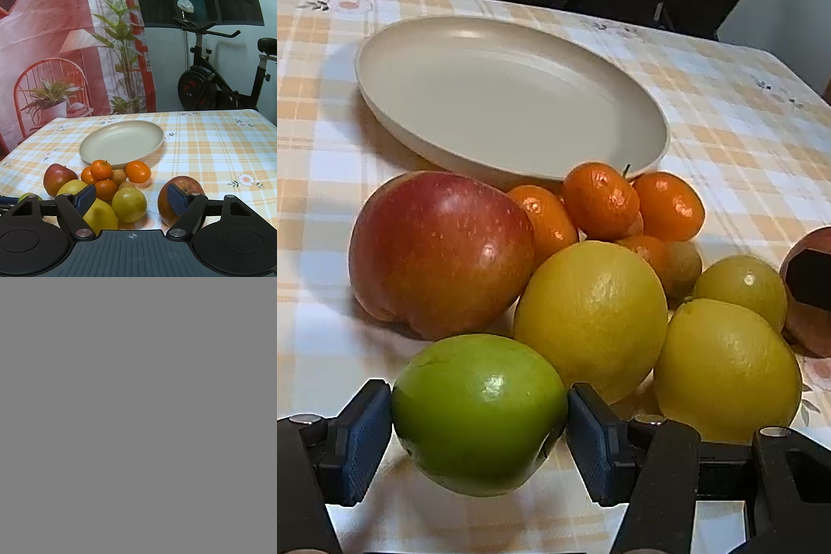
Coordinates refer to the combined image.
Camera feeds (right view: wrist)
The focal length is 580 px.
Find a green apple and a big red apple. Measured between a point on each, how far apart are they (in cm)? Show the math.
Green apple: pixel (480, 411), depth ~ 12.9 cm
Big red apple: pixel (442, 261), depth ~ 19.1 cm
Gap across the image ~ 3.6 cm
Depth gap = 19.1 - 12.9 = 6.2 cm
Total distance = sqrt(gap across the image**2 + depth gap**2) = sqrt(3.6**2 + 6.2**2) = 7.2 cm
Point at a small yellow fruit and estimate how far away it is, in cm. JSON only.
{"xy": [743, 279], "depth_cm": 22.9}
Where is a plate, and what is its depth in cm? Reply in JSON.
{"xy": [511, 106], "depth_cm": 36.0}
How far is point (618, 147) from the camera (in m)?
0.352
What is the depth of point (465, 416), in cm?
12.9
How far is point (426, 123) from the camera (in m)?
0.325
